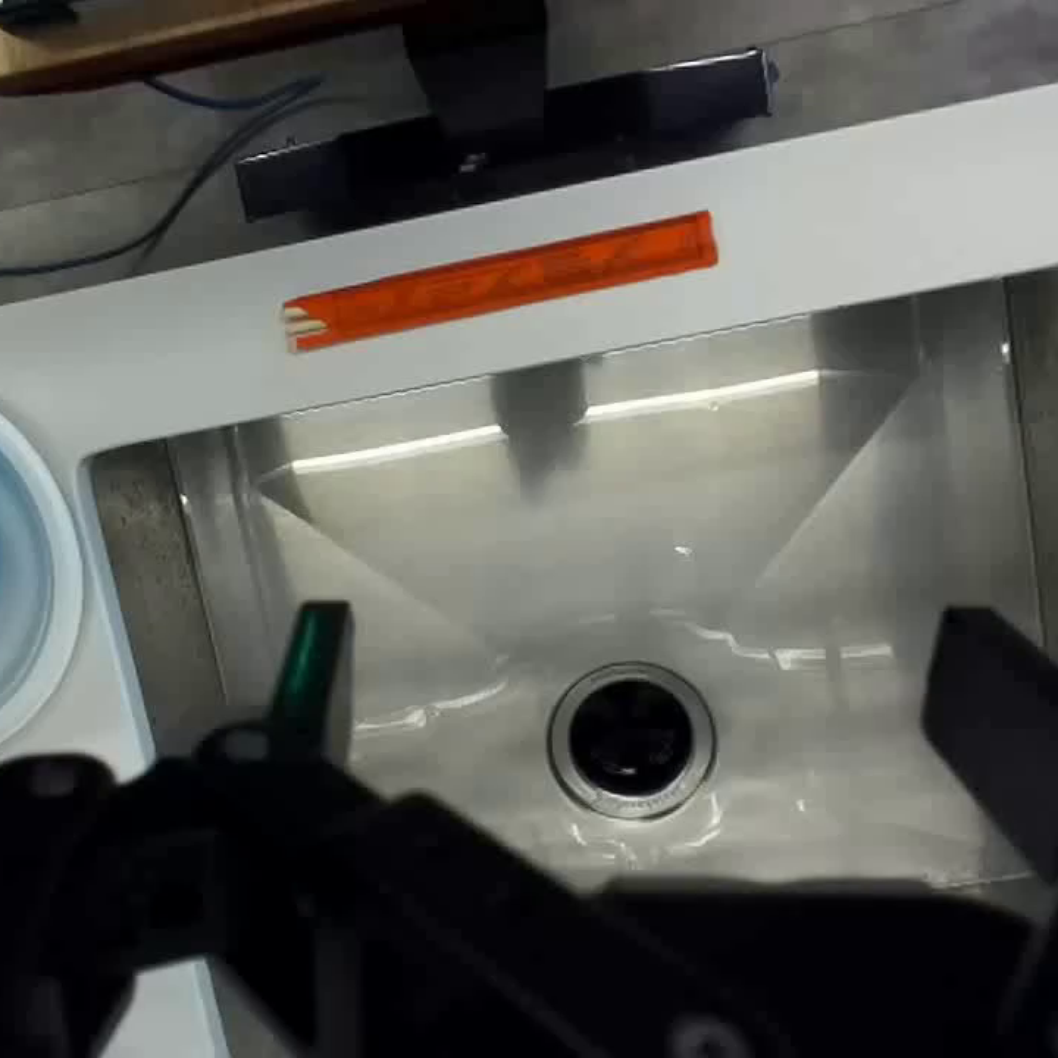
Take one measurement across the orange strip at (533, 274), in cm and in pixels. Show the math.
Real size ≈ 22.3 cm
Edges: (285, 327), (714, 237)
Apparent size = √((714 − 285)² + (327 − 237)²) = 438 px
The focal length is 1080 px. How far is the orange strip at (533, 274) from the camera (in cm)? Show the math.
Distance from the camera = focal length × real size ÷ apparent size = 1080 × 22.3 ÷ 438 = 55.0 cm
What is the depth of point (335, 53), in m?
1.395
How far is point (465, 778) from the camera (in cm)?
77.9
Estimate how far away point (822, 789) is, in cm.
75.5
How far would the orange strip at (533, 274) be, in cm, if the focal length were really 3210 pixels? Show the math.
Distance from the camera = focal length × real size ÷ apparent size = 3210 × 22.3 ÷ 438 = 163.4 cm
